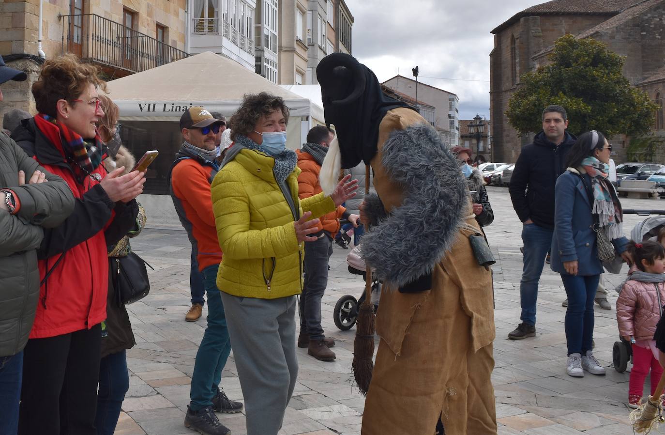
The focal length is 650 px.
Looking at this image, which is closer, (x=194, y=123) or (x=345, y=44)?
(x=194, y=123)

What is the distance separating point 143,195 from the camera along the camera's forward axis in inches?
587

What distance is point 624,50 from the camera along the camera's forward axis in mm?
53844

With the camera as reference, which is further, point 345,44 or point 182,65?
point 345,44

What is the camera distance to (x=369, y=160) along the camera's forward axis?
2.76 metres

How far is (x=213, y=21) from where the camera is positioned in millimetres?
28672

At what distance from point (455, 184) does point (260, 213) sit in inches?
41.1

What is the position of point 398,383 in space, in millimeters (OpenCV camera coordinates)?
(266, 668, 2629)

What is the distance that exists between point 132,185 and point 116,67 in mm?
20957

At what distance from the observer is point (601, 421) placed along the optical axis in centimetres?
430

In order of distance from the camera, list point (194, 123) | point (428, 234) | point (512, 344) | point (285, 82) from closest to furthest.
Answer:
point (428, 234) < point (194, 123) < point (512, 344) < point (285, 82)

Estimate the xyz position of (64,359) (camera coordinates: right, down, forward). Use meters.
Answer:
(-1.06, 0.56, 2.60)

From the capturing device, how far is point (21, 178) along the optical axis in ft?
7.70

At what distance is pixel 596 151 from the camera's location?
5.38 meters

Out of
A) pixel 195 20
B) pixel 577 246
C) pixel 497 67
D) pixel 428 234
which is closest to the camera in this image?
pixel 428 234

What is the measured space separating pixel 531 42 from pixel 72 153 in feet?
217

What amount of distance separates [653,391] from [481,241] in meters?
2.96

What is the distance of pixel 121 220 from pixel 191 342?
323 centimetres

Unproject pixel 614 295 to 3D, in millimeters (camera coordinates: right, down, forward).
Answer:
(3840, 1063, 8891)

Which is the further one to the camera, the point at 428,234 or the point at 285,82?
the point at 285,82

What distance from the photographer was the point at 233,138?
338cm

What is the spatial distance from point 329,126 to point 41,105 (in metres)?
1.22

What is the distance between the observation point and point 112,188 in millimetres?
2617
